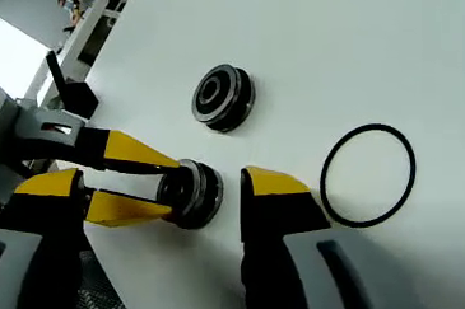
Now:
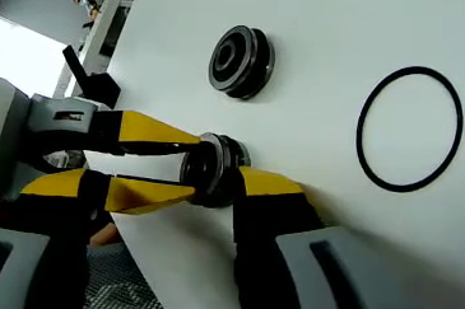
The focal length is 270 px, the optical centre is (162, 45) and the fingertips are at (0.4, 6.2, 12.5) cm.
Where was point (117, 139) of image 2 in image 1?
[102, 155]
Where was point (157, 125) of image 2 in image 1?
[140, 146]
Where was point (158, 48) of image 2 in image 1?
[141, 69]
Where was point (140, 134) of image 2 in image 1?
[124, 153]
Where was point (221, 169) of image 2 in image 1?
[197, 193]
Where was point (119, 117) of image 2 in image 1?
[105, 136]
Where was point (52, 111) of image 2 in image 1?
[40, 121]
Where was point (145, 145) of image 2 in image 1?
[128, 164]
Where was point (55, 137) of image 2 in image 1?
[40, 146]
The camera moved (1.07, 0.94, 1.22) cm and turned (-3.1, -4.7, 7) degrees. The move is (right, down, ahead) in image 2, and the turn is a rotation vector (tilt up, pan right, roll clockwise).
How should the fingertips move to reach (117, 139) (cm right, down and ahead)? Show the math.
Same point in image 1: (102, 155)
Lens distortion: significant, but it mostly cancels in the depth
Corrected for the turn = (102, 155) rotated by (3.1, 4.7, -7) degrees = (138, 142)
Disparity in x = 138 − 117 = 21 px
Pixels from centre = 138 − 162 = -24 px
Depth = (focal length × move right − pixels from centre × move ahead) ÷ disparity = (270 × 1.07 − (-24) × 1.22) ÷ 21 = (288.9 − (-29.28)) ÷ 21 = 318.18 ÷ 21 = 15.2 cm
Right of the camera ≈ -2.6 cm
Down from the camera ≈ 5.5 cm
From the fingertips = (right, down, depth) − fingertips = (-2.6, 5.5, 15.2) − (0.4, 6.2, 12.5) = (-3.0, -0.7, 2.7) cm
Is that point where the fingertips would close? no
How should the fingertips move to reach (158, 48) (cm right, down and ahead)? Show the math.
Same point in image 1: (141, 69)
Lens distortion: small
Corrected for the turn = (141, 69) rotated by (3.1, 4.7, -7) degrees = (165, 55)
Disparity in x = 165 − 158 = 7 px, too small to triangulate
Estimated depth ≈ 35.8 cm
Right of the camera = (x − centre x) × depth ÷ focal length = (158 − 162) × 35.8 ÷ 270 = -0.5 cm
Down from the camera = (y − centre y) × depth ÷ focal length = (48 − 45) × 35.8 ÷ 270 = 0.4 cm
From the fingertips = (right, down, depth) − fingertips = (-0.5, 0.4, 35.8) − (0.4, 6.2, 12.5) = (-0.9, -5.8, 23.3) cm
Is that point where the fingertips would close? no
